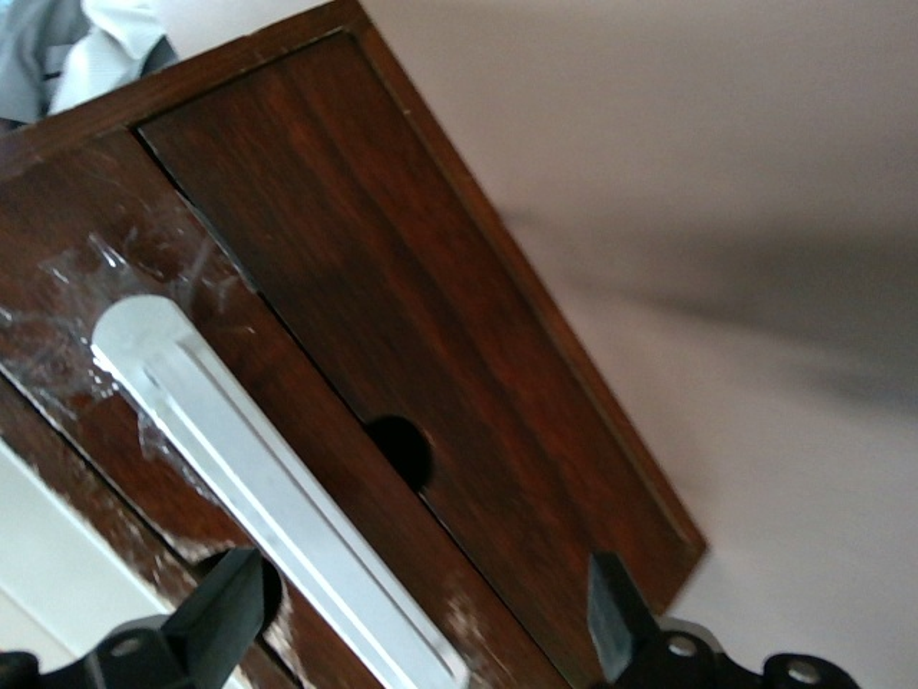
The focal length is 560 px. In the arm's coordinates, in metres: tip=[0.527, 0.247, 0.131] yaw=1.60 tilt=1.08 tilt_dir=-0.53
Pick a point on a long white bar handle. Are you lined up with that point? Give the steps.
Long white bar handle: at (274, 497)
Spot straight below the gripper: (686, 260)
Error right in the image ≈ -0.055 m
Error up in the image ≈ -0.033 m
Image right, in the arm's axes = (cos(yaw), sin(yaw)) = (cos(1.60), sin(1.60)) = (-0.029, 1.000)
Image up, in the arm's axes = (-sin(yaw), cos(yaw)) = (-1.000, -0.029)
Move = error right × image right + error up × image up = -0.055 × (-0.029, 1.000) + (-0.033) × (-1.000, -0.029) = (0.035, -0.054) m
Target = tip + move = (0.527, 0.247) + (0.035, -0.054) = (0.562, 0.193) m
Length of the move = √(0.035² + (-0.054)²) = 0.064 m
Lined up (within 0.02 m)? 0.064 ≥ 0.02, so no
